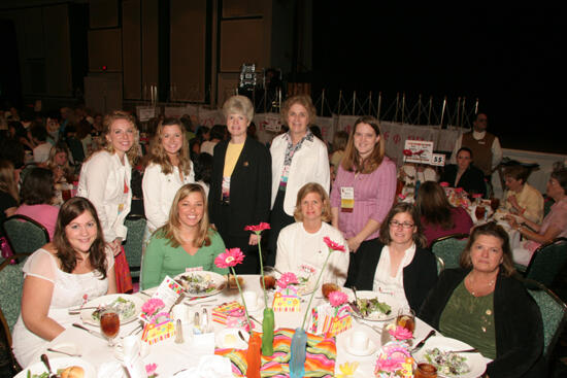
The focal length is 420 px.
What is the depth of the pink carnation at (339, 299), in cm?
161.8
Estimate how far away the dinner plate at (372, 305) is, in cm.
209.8
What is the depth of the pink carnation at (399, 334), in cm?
157.5
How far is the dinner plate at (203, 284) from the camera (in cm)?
225.5
